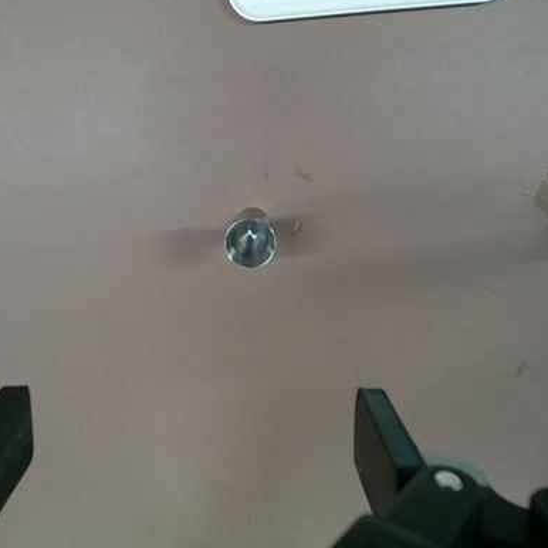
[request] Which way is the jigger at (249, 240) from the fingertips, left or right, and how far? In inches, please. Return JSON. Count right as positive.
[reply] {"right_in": 1.2}
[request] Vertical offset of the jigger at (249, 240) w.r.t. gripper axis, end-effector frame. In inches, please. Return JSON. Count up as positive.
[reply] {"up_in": 0.2}
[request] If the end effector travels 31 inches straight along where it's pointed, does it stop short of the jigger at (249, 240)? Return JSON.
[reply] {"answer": false}
